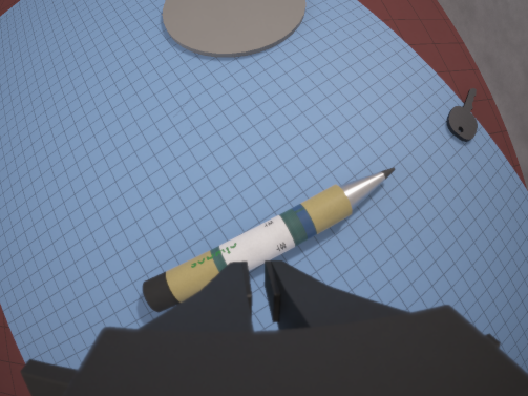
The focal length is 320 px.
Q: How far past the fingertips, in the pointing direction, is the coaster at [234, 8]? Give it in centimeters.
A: Around 9.7 centimeters forward.
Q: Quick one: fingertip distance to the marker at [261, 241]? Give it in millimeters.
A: 19 millimeters.
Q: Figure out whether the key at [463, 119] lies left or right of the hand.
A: Right, as far as I can tell.
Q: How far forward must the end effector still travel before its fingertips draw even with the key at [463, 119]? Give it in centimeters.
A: 4.2 centimeters ahead.
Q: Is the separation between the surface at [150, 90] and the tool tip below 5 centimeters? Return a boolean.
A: False
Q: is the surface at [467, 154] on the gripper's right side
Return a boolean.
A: True
